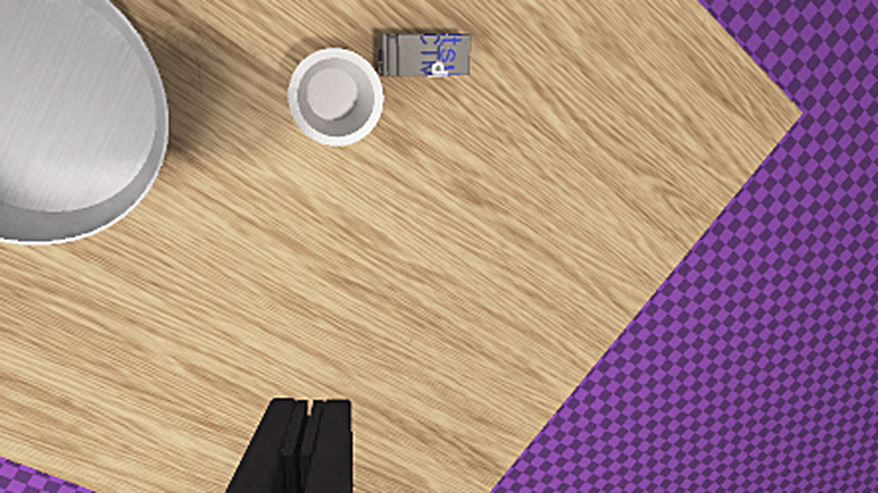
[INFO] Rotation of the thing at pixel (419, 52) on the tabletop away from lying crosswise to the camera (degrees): 1 degree
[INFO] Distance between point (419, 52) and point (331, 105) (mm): 61 mm
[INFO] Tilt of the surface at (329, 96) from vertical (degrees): 90 degrees
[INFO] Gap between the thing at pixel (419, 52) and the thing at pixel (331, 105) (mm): 7 mm
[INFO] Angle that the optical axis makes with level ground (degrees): 67 degrees
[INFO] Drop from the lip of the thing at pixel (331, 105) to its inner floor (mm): 37 mm
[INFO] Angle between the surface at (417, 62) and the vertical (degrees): 90 degrees
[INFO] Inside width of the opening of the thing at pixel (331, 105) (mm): 41 mm
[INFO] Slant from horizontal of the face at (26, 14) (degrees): 0 degrees
